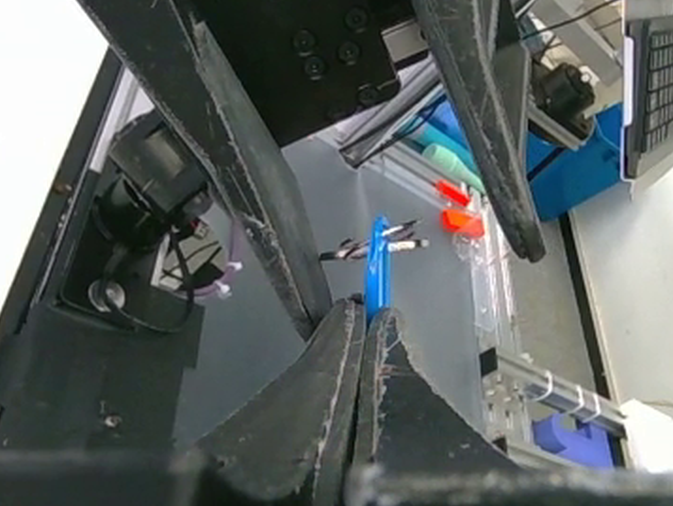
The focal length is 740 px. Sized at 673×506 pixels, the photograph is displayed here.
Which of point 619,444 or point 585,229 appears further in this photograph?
point 585,229

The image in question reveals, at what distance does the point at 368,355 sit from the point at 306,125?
0.09 m

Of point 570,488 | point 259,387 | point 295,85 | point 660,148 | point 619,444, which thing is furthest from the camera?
point 619,444

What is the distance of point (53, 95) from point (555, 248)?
2652 millimetres

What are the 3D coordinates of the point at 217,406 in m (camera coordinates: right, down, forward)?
(-0.101, 0.132, 0.654)

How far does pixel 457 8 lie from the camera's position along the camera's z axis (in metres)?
0.14

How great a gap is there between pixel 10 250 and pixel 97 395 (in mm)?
135

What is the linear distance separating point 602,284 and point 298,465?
302.5 centimetres

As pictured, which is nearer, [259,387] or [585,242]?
[259,387]

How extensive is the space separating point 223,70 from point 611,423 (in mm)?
979

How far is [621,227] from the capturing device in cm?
292.1

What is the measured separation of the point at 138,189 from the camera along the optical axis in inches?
23.29

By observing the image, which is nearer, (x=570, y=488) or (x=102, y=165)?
(x=570, y=488)

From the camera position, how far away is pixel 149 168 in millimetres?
569

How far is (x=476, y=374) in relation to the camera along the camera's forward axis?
2.951ft

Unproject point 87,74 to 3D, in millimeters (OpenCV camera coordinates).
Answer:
(-245, -177, 748)

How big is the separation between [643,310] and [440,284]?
2.01 m

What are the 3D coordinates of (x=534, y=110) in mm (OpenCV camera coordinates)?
(404, -290, 1476)

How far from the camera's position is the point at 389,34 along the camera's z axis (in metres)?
0.17

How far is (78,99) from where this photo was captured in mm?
726

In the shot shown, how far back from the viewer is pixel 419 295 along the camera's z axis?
2.977 ft

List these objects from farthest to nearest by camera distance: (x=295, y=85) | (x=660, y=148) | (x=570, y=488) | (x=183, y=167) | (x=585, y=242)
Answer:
(x=585, y=242) → (x=660, y=148) → (x=183, y=167) → (x=295, y=85) → (x=570, y=488)

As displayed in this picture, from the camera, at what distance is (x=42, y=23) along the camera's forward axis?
2.441 feet
